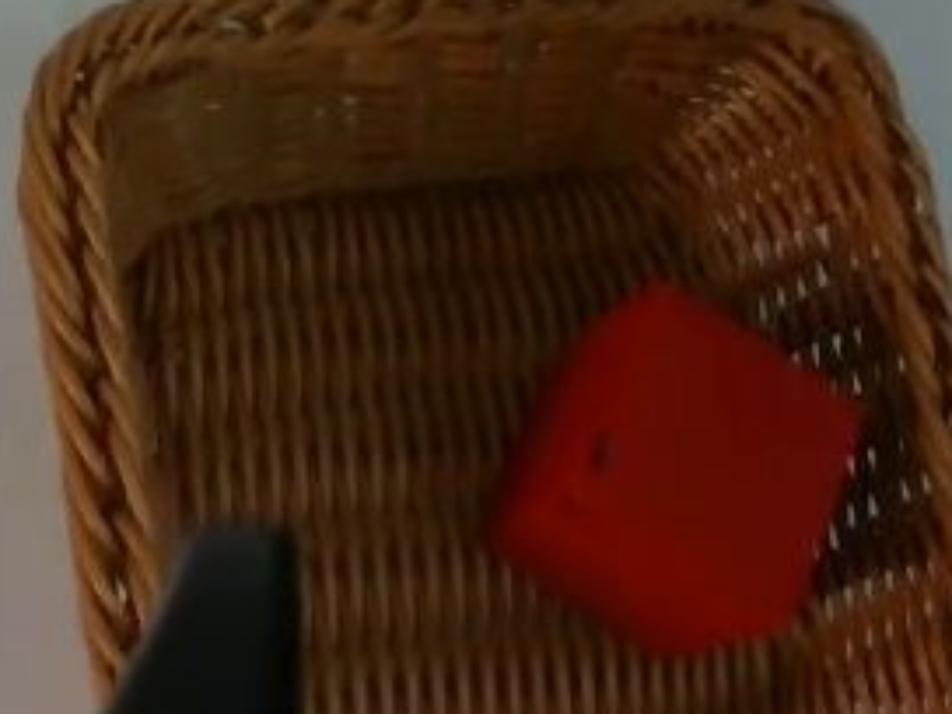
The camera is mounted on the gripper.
> Would a 110 millimetres slot accommodate the cube widthwise? Reply YES or NO.
YES.
> What's the as-the-crow-flies distance from the basket at (68, 285) to the cube at (677, 463)? In millimetres, please. A rough figure will do. Say it as you would aloud.
One hundred nineteen millimetres.
